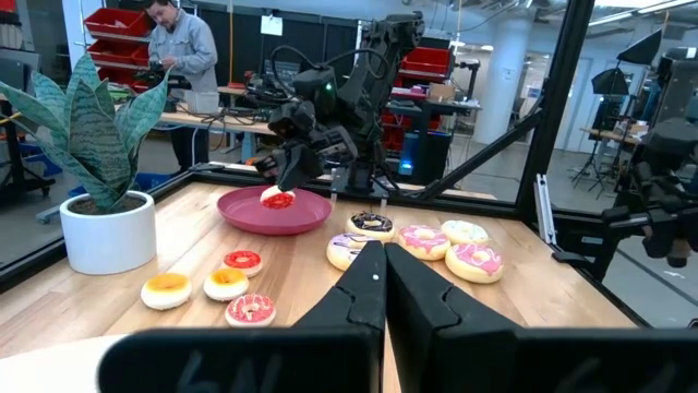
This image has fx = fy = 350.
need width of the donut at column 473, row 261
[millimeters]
77 millimeters, roughly.
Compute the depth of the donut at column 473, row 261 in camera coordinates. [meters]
The camera is 0.494 meters from the donut at column 473, row 261.
